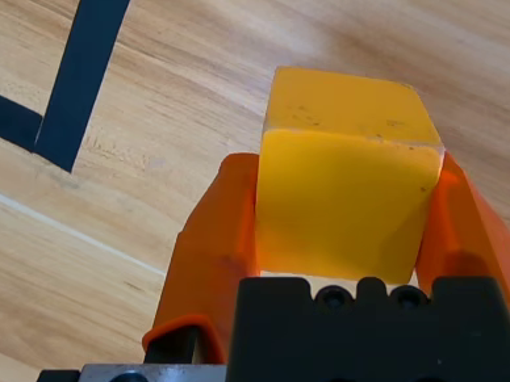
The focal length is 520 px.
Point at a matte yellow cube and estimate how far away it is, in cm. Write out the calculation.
Location: (352, 151)
Edges: (259, 166), (432, 188)
Size in pixels = sqrt((432 - 259)^2 + (188 - 166)^2) = 174 px
Real size ≈ 4.2 cm
Distance = focal length * real size / size in pixels = 520 * 4.2 / 174 = 12.6 cm
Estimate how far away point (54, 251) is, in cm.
25.1
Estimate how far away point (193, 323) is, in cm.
9.0
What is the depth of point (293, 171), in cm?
12.2
